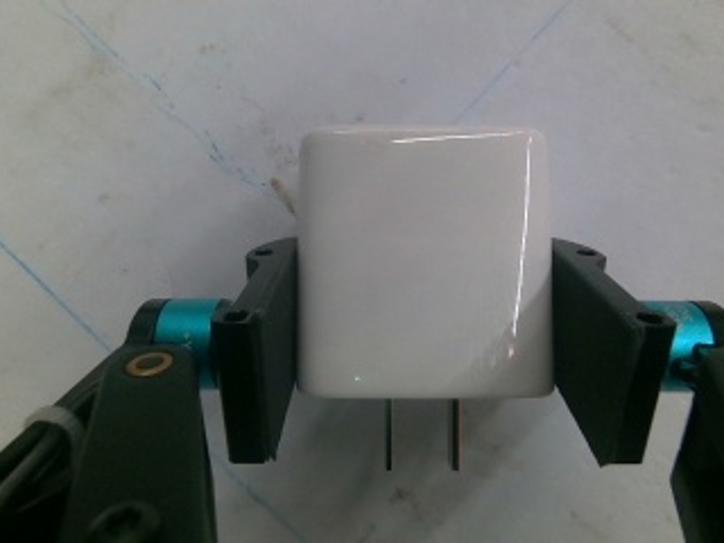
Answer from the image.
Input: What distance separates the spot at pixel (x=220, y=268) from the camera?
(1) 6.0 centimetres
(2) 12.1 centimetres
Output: 2
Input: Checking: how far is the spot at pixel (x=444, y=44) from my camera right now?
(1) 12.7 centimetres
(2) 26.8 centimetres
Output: 1
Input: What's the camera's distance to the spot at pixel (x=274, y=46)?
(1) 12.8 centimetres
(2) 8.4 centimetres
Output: 1
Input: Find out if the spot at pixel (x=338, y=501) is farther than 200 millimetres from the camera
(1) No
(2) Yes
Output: 1
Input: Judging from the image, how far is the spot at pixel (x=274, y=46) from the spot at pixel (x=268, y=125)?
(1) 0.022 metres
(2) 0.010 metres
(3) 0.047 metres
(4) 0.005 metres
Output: 1
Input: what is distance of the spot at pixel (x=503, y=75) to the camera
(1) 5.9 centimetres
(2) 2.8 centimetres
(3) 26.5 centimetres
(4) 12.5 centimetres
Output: 4
